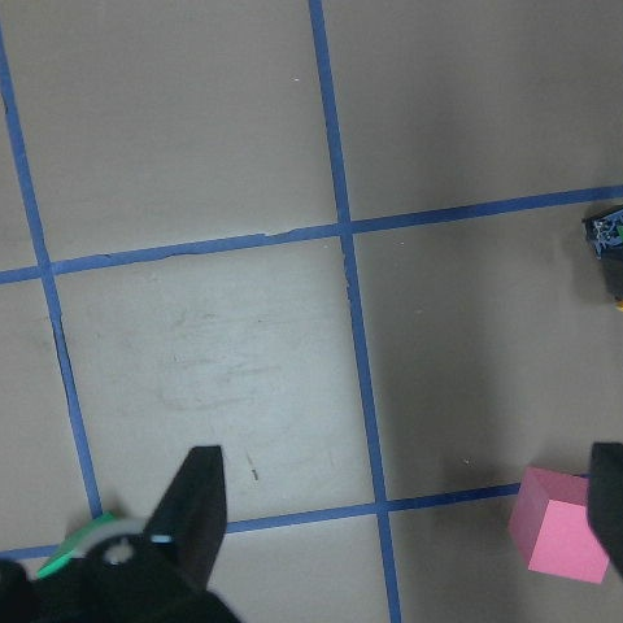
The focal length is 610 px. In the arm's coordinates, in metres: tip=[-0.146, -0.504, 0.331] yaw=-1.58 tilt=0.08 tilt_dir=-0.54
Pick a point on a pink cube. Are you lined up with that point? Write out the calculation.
Pink cube: at (557, 544)
Where the gripper would land: (370, 300)
Offset right in the picture ~ 0.139 m
Offset up in the picture ~ -0.183 m
Picture right, in the arm's axes = (cos(yaw), sin(yaw)) = (cos(-1.58), sin(-1.58)) = (-0.009, -1.000)
Picture up, in the arm's axes = (-sin(yaw), cos(yaw)) = (1.000, -0.009)
Move = offset right * picture right + offset up * picture up = 0.139 * (-0.009, -1.000) + (-0.183) * (1.000, -0.009) = (-0.184, -0.137) m
Goal = tip + move = (-0.146, -0.504) + (-0.184, -0.137) = (-0.330, -0.641) m
Distance to move = sqrt((-0.184)**2 + (-0.137)**2) = 0.229 m
Lined up (within 0.02 m)? 0.229 >= 0.02, so no
